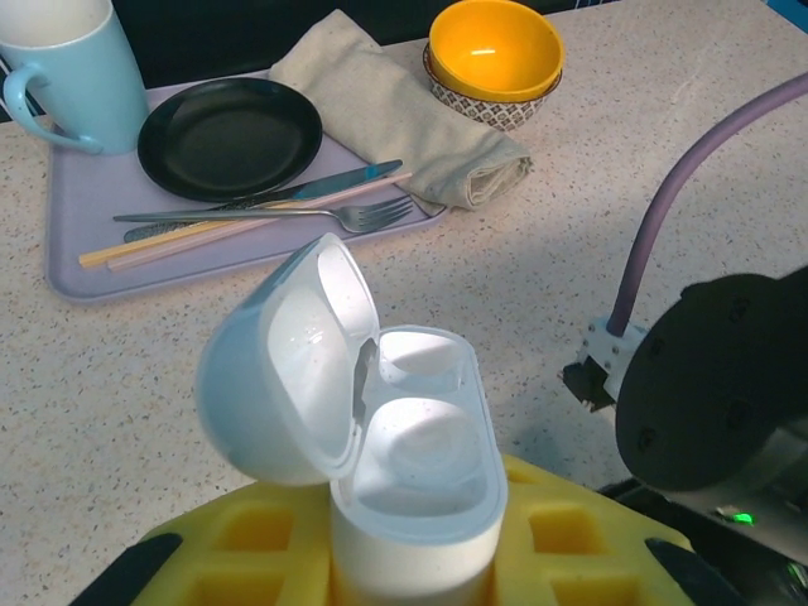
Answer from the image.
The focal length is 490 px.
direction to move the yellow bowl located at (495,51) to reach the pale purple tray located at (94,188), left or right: left
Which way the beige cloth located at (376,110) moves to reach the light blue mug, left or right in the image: left.
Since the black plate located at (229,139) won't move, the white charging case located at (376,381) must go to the left in the image to meet it.
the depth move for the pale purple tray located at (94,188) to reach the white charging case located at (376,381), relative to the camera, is closer
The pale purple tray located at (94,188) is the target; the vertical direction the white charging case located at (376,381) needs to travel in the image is up.
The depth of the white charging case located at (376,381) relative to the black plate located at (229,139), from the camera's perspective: closer.
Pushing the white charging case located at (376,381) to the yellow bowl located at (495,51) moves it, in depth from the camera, farther
